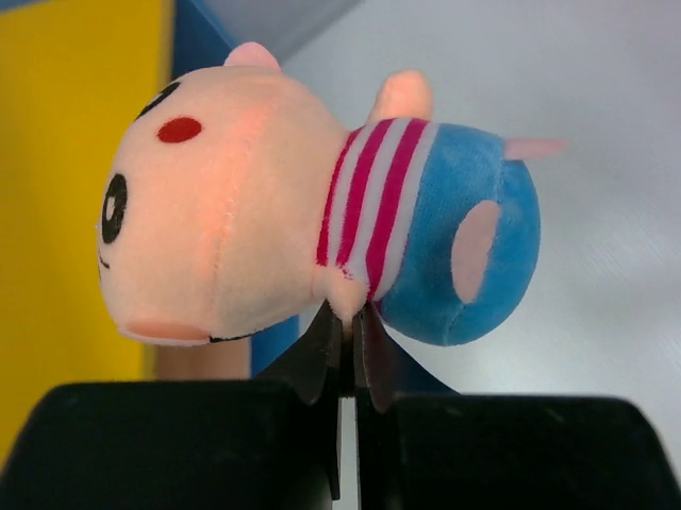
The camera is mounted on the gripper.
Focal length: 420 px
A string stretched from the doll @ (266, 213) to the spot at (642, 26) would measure 0.574 metres.
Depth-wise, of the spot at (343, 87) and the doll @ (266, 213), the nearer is the doll @ (266, 213).
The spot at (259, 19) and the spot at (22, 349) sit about 0.475 metres from each other.
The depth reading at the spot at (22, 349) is 0.296 metres.
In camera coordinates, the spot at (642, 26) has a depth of 0.478 metres.
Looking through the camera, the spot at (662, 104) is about 0.458 metres away.
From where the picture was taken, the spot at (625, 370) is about 0.428 metres away.
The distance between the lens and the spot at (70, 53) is 0.333 metres.
